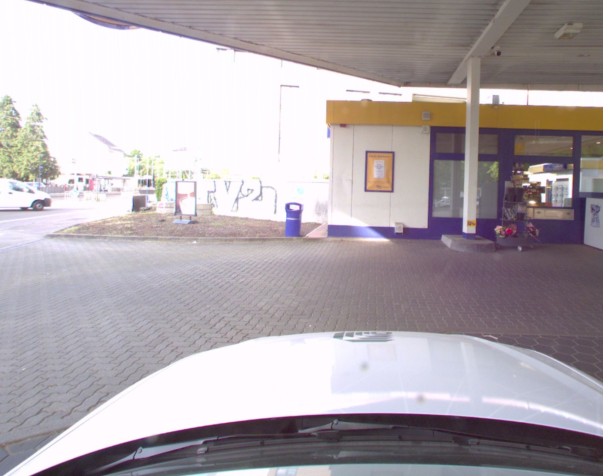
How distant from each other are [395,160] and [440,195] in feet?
4.94

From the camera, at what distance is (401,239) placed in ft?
29.6

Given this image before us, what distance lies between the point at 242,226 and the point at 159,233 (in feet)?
8.02

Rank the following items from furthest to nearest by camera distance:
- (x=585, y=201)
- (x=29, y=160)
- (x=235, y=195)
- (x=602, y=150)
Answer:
(x=29, y=160)
(x=235, y=195)
(x=602, y=150)
(x=585, y=201)

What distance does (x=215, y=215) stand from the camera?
63.5ft

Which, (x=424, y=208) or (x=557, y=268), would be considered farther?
(x=424, y=208)

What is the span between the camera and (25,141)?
230 feet

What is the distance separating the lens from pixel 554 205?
327 inches

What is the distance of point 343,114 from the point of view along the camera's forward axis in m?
8.92

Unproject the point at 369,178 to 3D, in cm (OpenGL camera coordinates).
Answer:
(181, 152, -907)

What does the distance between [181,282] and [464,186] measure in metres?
6.44

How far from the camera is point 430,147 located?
28.6ft

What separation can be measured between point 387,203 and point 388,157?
3.95 feet

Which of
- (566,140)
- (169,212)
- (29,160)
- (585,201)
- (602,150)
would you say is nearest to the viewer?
(585,201)

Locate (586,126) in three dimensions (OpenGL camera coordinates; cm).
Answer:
(715, 272, -778)

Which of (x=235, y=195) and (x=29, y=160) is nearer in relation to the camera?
(x=235, y=195)

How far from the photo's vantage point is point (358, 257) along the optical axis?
24.1 ft

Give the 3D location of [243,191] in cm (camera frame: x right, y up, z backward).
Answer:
(-267, 227, -1778)

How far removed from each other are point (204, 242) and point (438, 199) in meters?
6.29

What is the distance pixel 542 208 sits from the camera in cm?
833

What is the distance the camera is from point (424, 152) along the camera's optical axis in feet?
28.6

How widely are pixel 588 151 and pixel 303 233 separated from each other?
34.9 ft

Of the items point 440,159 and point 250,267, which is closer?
point 250,267
